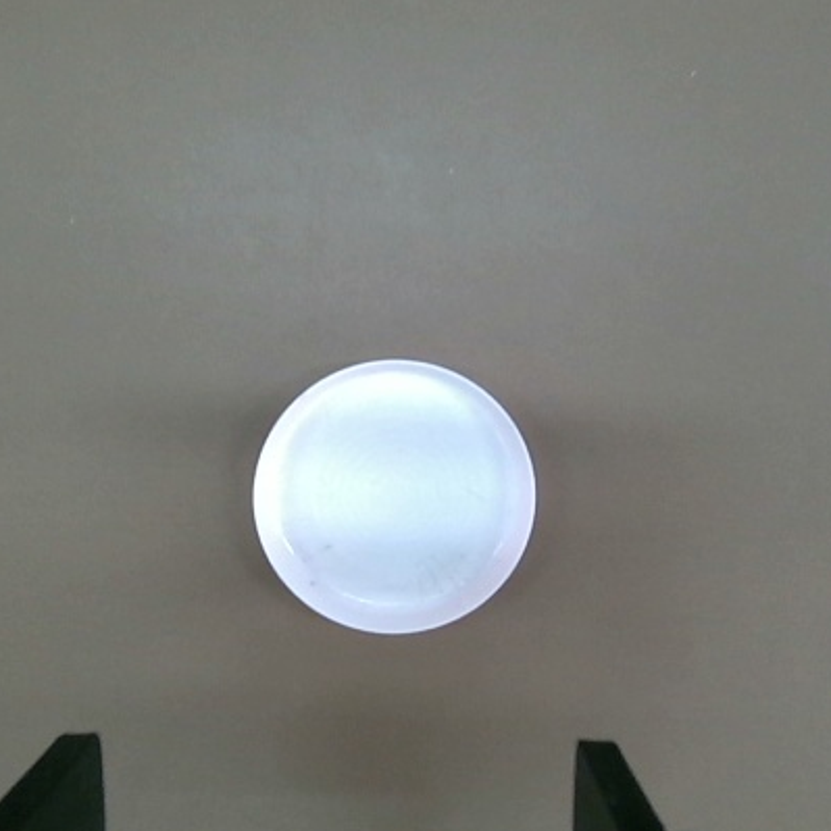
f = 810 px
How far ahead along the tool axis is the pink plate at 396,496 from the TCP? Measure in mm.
About 384 millimeters along the axis.
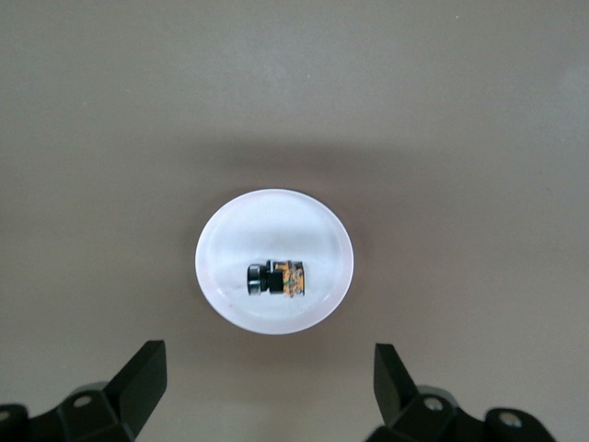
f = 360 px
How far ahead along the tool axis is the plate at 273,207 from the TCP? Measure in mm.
About 257 millimeters along the axis.
